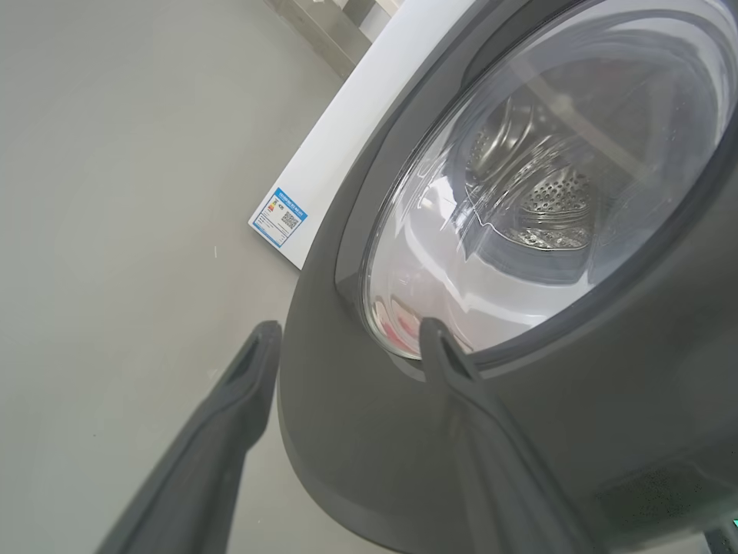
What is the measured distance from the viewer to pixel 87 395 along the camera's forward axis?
448mm

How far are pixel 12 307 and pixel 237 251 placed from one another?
0.33 metres

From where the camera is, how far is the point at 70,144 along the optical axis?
1.862ft

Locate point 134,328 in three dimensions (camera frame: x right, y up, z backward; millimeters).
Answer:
(-335, -74, -518)

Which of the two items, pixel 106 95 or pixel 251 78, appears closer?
pixel 106 95

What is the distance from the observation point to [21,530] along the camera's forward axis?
35.4cm

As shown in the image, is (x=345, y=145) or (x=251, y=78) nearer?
(x=345, y=145)

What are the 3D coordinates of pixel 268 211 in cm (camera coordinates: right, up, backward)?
(-18.1, 11.8, -66.6)

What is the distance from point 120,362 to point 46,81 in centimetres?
50.4

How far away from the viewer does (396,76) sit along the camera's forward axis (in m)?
0.46

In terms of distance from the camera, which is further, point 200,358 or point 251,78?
point 251,78

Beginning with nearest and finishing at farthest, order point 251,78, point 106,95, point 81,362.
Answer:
point 81,362 < point 106,95 < point 251,78

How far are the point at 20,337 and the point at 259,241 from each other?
0.39 metres

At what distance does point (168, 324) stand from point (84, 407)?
0.15 m

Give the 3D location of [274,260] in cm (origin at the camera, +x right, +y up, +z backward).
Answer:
(-18.6, 3.2, -73.2)

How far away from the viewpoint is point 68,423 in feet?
1.39

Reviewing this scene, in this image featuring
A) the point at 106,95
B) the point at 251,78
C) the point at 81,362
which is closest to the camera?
the point at 81,362

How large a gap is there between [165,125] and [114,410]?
20.88 inches

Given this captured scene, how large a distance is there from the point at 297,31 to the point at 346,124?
2.734 ft

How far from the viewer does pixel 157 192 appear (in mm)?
634

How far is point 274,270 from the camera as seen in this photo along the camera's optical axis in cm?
72.2

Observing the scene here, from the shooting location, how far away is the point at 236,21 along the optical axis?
3.197 ft

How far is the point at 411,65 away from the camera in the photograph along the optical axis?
452mm
